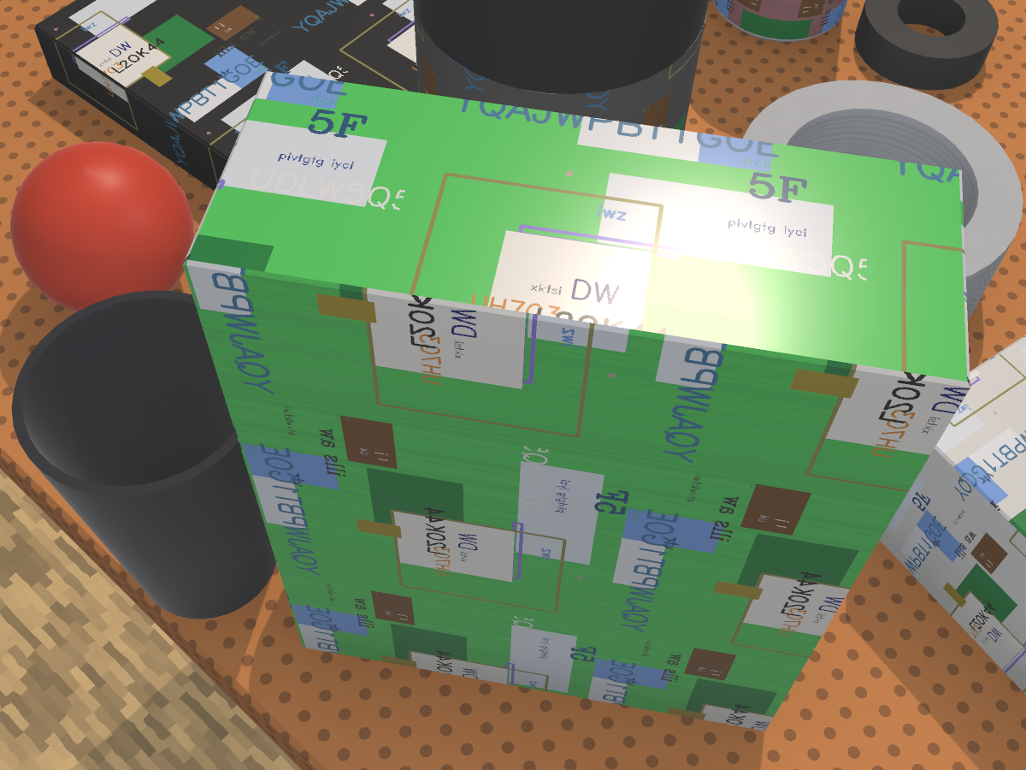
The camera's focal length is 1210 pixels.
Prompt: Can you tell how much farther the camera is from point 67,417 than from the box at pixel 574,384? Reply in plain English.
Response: The camera's distance to point 67,417 is greater than its distance to the box at pixel 574,384 by 111 millimetres.

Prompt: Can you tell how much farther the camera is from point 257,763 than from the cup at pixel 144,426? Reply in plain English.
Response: The camera's distance to point 257,763 is greater than its distance to the cup at pixel 144,426 by 894 millimetres.

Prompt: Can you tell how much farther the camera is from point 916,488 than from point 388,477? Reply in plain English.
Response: The camera's distance to point 916,488 is greater than its distance to point 388,477 by 101 millimetres.

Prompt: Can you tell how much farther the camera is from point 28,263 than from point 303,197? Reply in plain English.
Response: The camera's distance to point 28,263 is greater than its distance to point 303,197 by 193 millimetres.

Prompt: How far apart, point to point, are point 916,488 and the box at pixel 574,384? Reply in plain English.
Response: Point 916,488 and the box at pixel 574,384 are 195 millimetres apart.

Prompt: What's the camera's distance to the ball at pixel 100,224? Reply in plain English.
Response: The z-distance from the camera to the ball at pixel 100,224 is 435 millimetres.

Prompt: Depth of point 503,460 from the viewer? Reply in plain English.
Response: Point 503,460 appears at a camera distance of 284 millimetres.

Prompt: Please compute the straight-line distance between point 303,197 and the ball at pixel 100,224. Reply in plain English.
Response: Going straight from point 303,197 to the ball at pixel 100,224 covers 211 millimetres.

